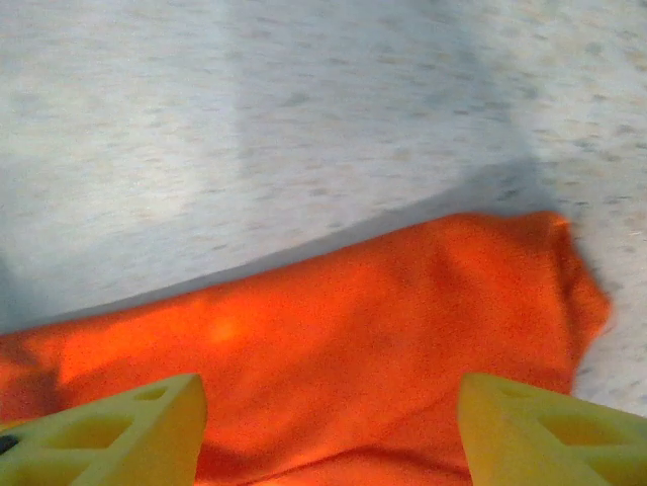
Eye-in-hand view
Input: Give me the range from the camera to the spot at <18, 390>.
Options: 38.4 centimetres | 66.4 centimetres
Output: 38.4 centimetres
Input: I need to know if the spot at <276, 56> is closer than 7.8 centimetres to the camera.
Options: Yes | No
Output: No
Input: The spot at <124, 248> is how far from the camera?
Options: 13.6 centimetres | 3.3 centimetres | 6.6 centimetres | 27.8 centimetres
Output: 27.8 centimetres
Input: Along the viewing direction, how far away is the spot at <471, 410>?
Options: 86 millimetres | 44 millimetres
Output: 86 millimetres
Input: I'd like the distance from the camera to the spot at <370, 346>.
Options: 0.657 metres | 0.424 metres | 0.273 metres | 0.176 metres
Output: 0.176 metres
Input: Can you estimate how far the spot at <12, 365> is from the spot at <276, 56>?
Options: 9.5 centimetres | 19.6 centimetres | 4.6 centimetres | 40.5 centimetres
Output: 40.5 centimetres
